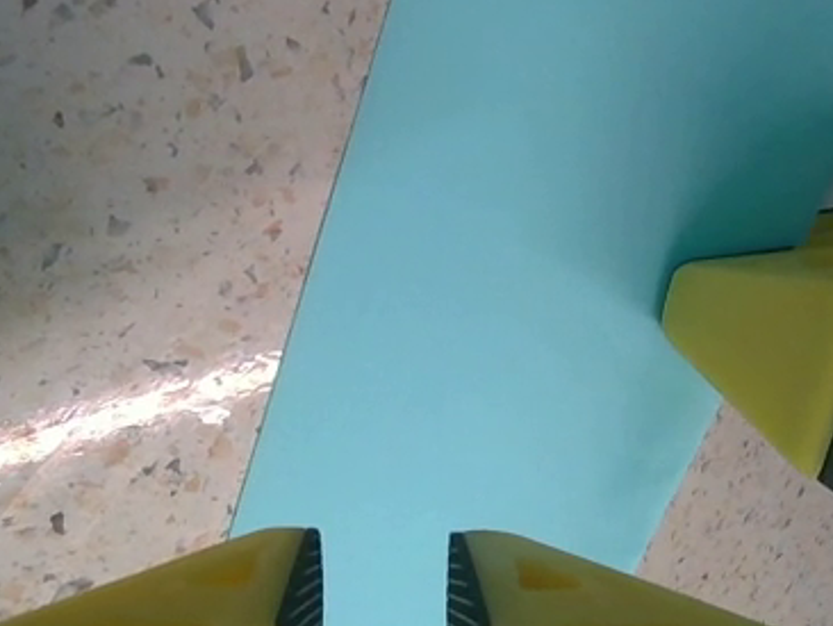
Question: If the hand keeps moving straight where it points, how far until the fingertips are level with the paper at column 601, row 155? [cm] Tell me briefly.
Answer: Close to 8.6 cm.

Question: Determine the left-right offset of the paper at column 601, row 155 from the fingertips. [cm] Tell me briefly.
Answer: Something like 3.9 cm right.

Question: image from the wrist: is it up or down to get on the paper at column 601, row 155
Tell me briefly.
Answer: Up from the camera's view.

